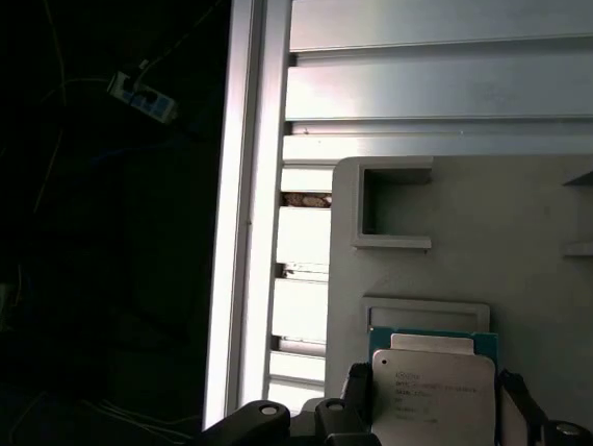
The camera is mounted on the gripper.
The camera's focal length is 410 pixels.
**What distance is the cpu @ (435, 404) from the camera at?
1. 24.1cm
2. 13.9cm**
2

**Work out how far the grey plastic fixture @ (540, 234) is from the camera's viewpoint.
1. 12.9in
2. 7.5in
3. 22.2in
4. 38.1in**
2

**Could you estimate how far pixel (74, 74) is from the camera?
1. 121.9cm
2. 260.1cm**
1

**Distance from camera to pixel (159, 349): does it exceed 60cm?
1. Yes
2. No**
1

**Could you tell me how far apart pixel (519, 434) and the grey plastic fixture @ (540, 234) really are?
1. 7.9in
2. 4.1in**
2

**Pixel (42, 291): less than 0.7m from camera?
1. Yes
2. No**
2

